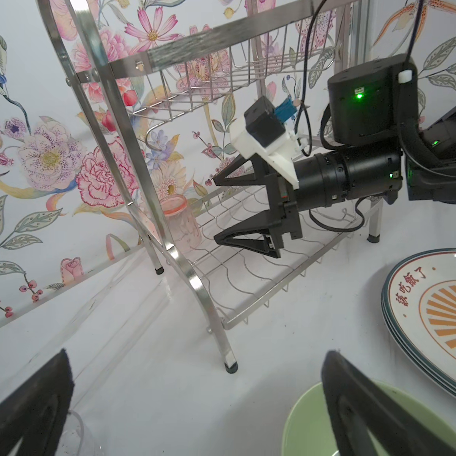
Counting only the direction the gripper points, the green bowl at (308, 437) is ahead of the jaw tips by 4.3 cm.
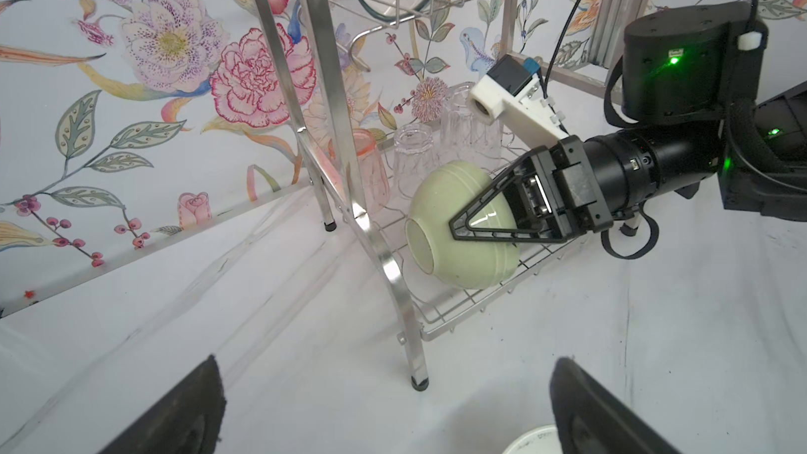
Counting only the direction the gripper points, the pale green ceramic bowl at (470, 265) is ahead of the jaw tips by 15.5 cm.
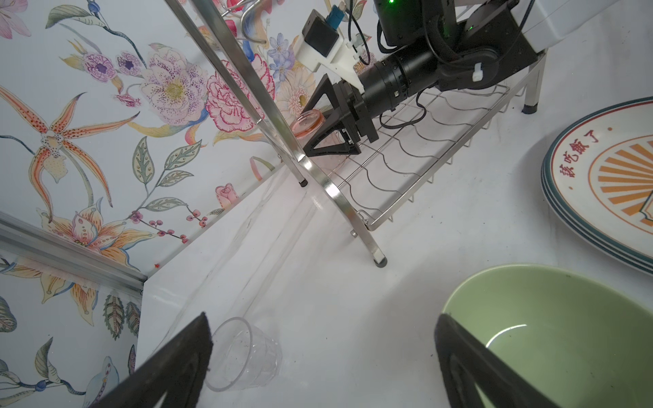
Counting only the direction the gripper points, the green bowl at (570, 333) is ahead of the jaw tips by 3.7 cm.
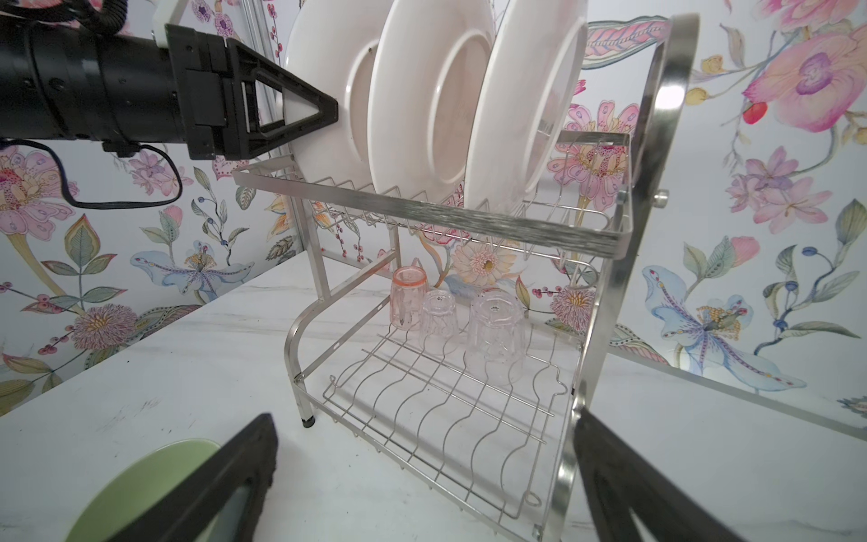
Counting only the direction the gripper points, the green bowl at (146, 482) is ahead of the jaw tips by 11.0 cm.
